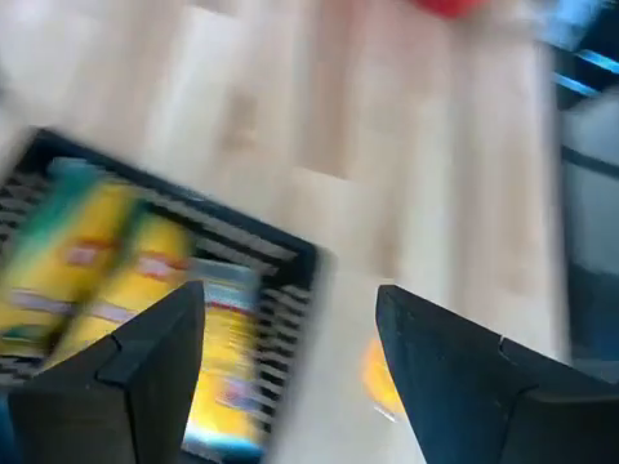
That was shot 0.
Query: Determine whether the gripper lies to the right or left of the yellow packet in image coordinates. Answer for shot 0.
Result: Right.
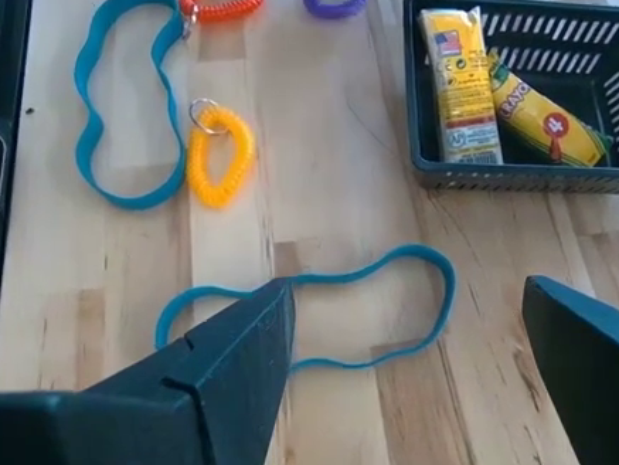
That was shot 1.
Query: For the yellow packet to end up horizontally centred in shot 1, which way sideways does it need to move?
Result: Left.
